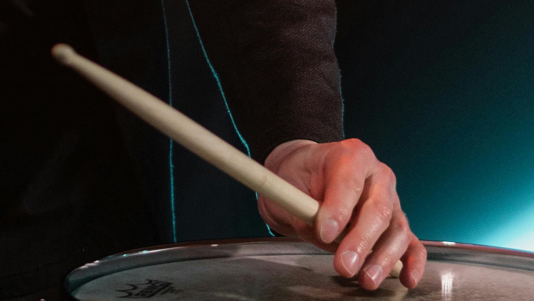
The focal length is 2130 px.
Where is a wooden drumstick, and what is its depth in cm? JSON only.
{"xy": [194, 136], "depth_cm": 125.8}
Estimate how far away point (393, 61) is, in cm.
210.6
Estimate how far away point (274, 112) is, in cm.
163.1
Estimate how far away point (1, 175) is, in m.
1.587
